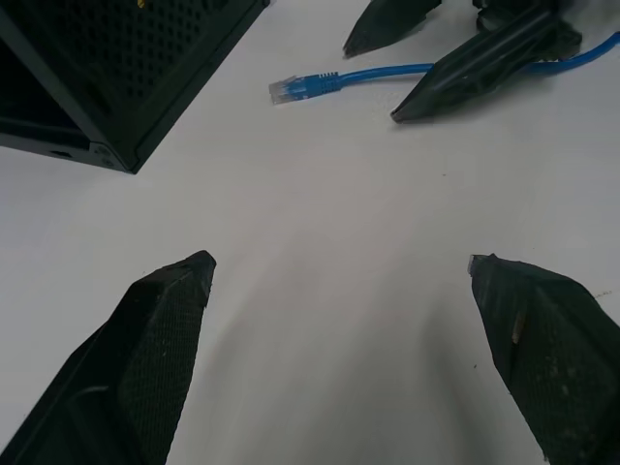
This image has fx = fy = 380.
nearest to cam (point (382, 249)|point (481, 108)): point (382, 249)
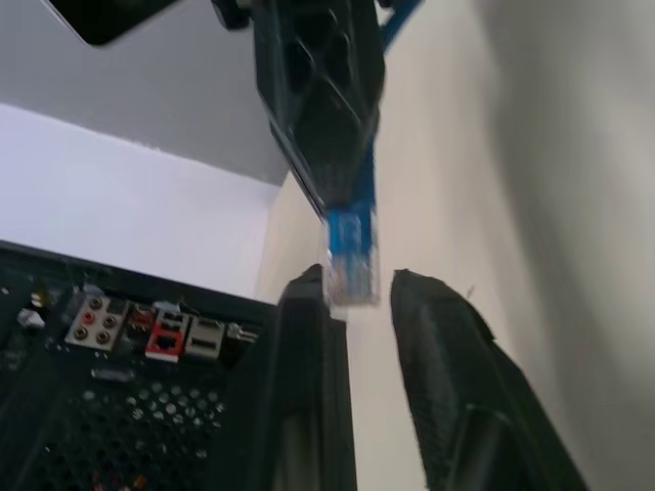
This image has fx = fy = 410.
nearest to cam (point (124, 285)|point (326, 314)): point (326, 314)
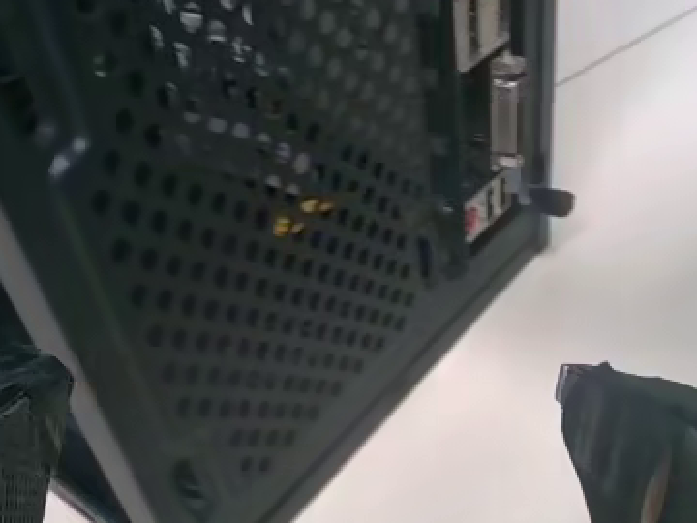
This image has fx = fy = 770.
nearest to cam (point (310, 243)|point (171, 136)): point (171, 136)
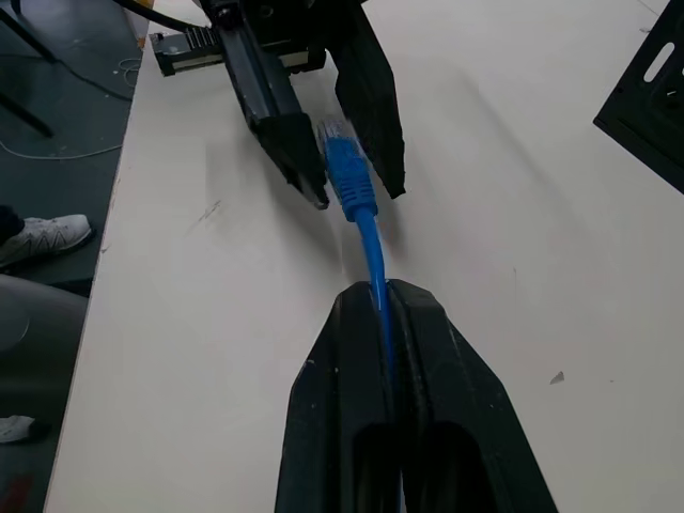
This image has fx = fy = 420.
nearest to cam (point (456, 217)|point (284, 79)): point (284, 79)
